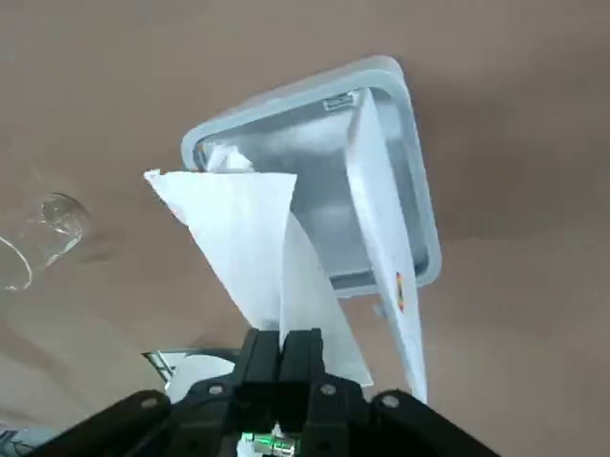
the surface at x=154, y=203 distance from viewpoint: 42 cm.
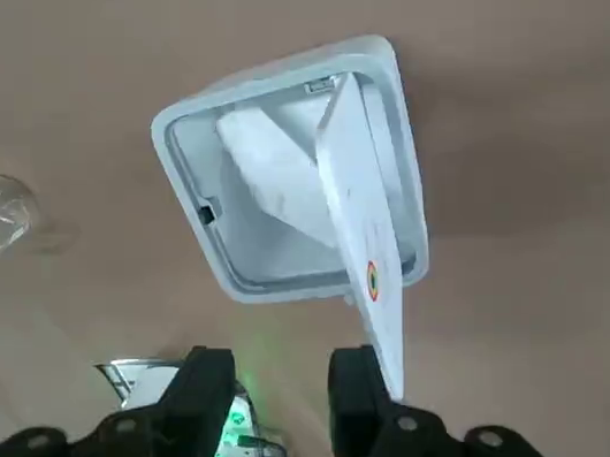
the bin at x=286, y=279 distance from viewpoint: 34 cm.
